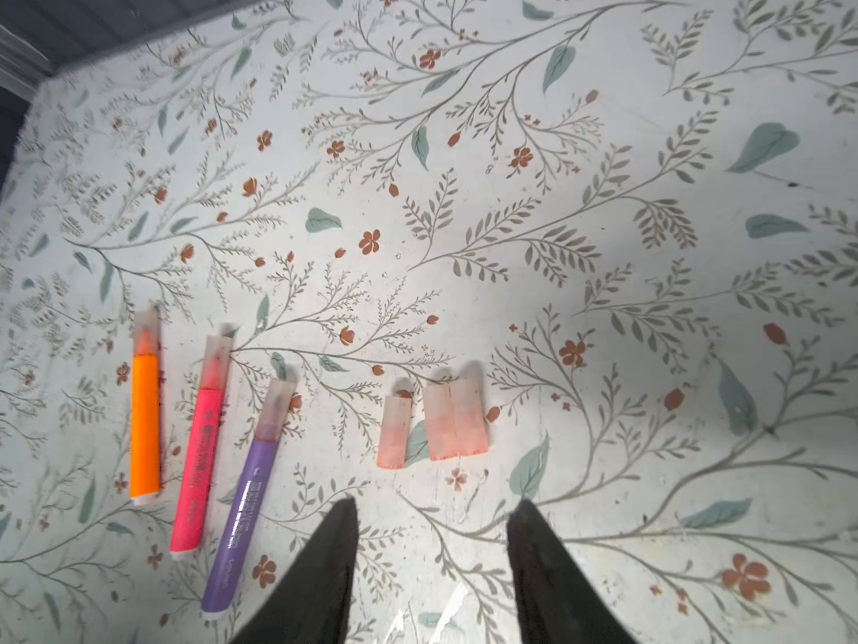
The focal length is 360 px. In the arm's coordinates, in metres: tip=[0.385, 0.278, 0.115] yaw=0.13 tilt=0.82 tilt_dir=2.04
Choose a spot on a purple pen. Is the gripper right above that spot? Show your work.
Purple pen: pixel (226, 573)
Where the gripper would land: (496, 475)
Offset right in the picture ≈ -0.160 m
Offset up in the picture ≈ -0.054 m
Picture right, in the arm's axes = (cos(yaw), sin(yaw)) = (cos(0.13), sin(0.13)) = (0.992, 0.130)
Picture up, in the arm's axes = (-sin(yaw), cos(yaw)) = (-0.130, 0.992)
Move = offset right · picture right + offset up · picture up = -0.160 · (0.992, 0.130) + (-0.054) · (-0.130, 0.992) = (-0.152, -0.074) m
Goal = tip + move = (0.385, 0.278) + (-0.152, -0.074) = (0.233, 0.204) m
Length of the move = √((-0.152)² + (-0.074)²) = 0.169 m
Lined up (within 0.02 m)? 0.169 ≥ 0.02, so no
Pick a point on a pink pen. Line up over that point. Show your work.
Pink pen: pixel (186, 535)
Where the gripper would land: (496, 475)
Offset right in the picture ≈ -0.195 m
Offset up in the picture ≈ -0.037 m
Picture right, in the arm's axes = (cos(yaw), sin(yaw)) = (cos(0.13), sin(0.13)) = (0.992, 0.130)
Picture up, in the arm's axes = (-sin(yaw), cos(yaw)) = (-0.130, 0.992)
Move = offset right · picture right + offset up · picture up = -0.195 · (0.992, 0.130) + (-0.037) · (-0.130, 0.992) = (-0.189, -0.062) m
Goal = tip + move = (0.385, 0.278) + (-0.189, -0.062) = (0.196, 0.216) m
Length of the move = √((-0.189)² + (-0.062)²) = 0.199 m
Already lined up (within 0.02 m)? 0.199 ≥ 0.02, so no
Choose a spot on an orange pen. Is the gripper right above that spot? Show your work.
Orange pen: pixel (147, 320)
Where the gripper would land: (496, 475)
Offset right in the picture ≈ -0.269 m
Offset up in the picture ≈ 0.101 m
Picture right, in the arm's axes = (cos(yaw), sin(yaw)) = (cos(0.13), sin(0.13)) = (0.992, 0.130)
Picture up, in the arm's axes = (-sin(yaw), cos(yaw)) = (-0.130, 0.992)
Move = offset right · picture right + offset up · picture up = -0.269 · (0.992, 0.130) + 0.101 · (-0.130, 0.992) = (-0.280, 0.065) m
Goal = tip + move = (0.385, 0.278) + (-0.280, 0.065) = (0.105, 0.343) m
Length of the move = √((-0.280)² + 0.065²) = 0.287 m
Lined up (within 0.02 m)? 0.287 ≥ 0.02, so no
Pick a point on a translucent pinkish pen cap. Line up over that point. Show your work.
Translucent pinkish pen cap: pixel (219, 345)
Where the gripper would land: (496, 475)
Offset right in the picture ≈ -0.189 m
Offset up in the picture ≈ 0.076 m
Picture right, in the arm's axes = (cos(yaw), sin(yaw)) = (cos(0.13), sin(0.13)) = (0.992, 0.130)
Picture up, in the arm's axes = (-sin(yaw), cos(yaw)) = (-0.130, 0.992)
Move = offset right · picture right + offset up · picture up = -0.189 · (0.992, 0.130) + 0.076 · (-0.130, 0.992) = (-0.197, 0.051) m
Goal = tip + move = (0.385, 0.278) + (-0.197, 0.051) = (0.188, 0.329) m
Length of the move = √((-0.197)² + 0.051²) = 0.203 m
Already lined up (within 0.02 m)? 0.203 ≥ 0.02, so no
